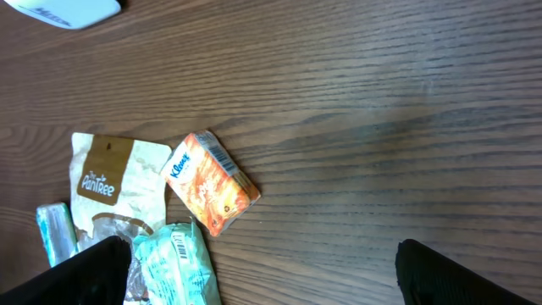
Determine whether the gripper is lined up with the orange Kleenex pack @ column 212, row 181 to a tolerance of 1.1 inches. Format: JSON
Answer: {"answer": false}
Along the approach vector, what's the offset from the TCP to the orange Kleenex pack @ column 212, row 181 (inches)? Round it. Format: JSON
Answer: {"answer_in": 4}
